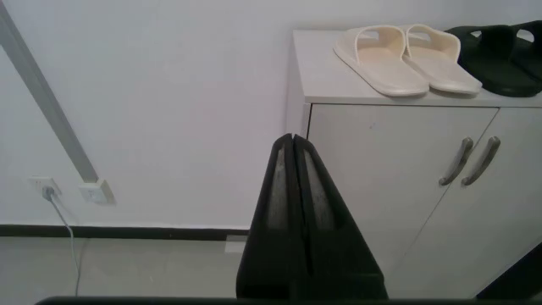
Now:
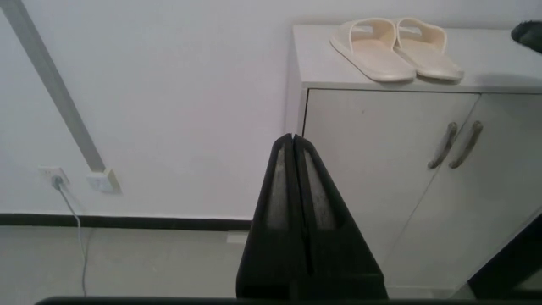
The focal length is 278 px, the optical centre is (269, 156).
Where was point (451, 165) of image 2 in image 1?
[465, 182]
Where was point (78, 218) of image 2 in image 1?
[70, 228]
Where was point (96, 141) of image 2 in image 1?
[87, 151]
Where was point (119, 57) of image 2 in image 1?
[110, 64]
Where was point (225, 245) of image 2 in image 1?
[223, 254]
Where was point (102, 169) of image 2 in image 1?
[95, 180]
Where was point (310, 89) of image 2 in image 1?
[313, 104]
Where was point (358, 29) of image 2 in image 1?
[363, 35]
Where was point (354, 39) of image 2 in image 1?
[360, 47]
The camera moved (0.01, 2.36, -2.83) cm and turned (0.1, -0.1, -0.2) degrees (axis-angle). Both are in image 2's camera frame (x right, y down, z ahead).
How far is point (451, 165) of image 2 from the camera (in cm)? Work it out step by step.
Match in image 1: (465, 182)
Lens distortion: small
Corrected for the turn = (465, 182) rotated by (-0.1, 0.1, 0.2) degrees = (466, 183)
Parallax in y = 183 - 165 = 18 px
Pixels from centre = 183 - 156 = 27 px
Depth = (focal length * move down - pixels from centre * move ahead) / parallax = (278 * 2.36 - 27 * (-2.83)) / 18 = (656.08 - (-76.41)) / 18 = 732.49 / 18 = 40.7 cm
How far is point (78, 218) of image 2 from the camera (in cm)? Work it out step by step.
Match in image 1: (70, 228)
Lens distortion: small
Corrected for the turn = (70, 228) rotated by (-0.1, 0.1, 0.2) degrees = (70, 228)
Parallax in y = 228 - 218 = 10 px
Pixels from centre = 228 - 156 = 72 px
Depth = (focal length * move down - pixels from centre * move ahead) / parallax = (278 * 2.36 - 72 * (-2.83)) / 10 = (656.08 - (-203.76)) / 10 = 859.84 / 10 = 86.0 cm
